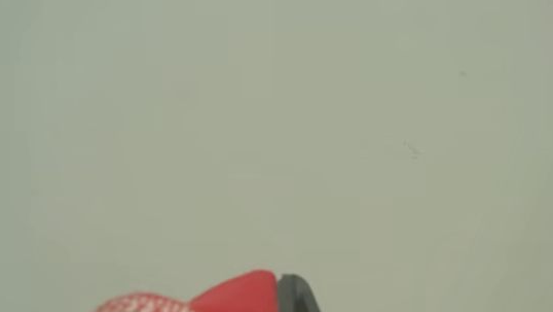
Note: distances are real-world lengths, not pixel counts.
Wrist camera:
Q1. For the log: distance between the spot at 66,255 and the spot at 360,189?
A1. 34 cm

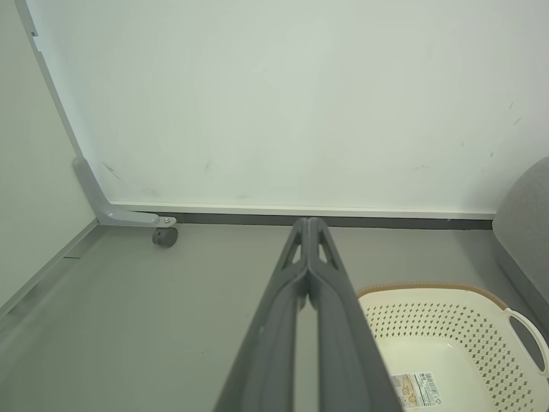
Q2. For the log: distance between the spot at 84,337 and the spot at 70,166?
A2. 39 cm

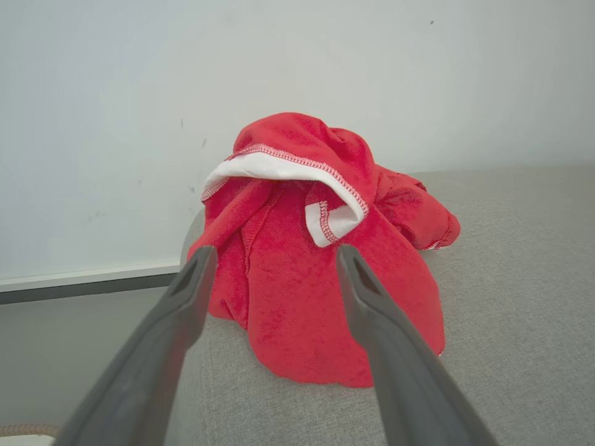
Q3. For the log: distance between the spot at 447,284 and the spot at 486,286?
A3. 3 cm

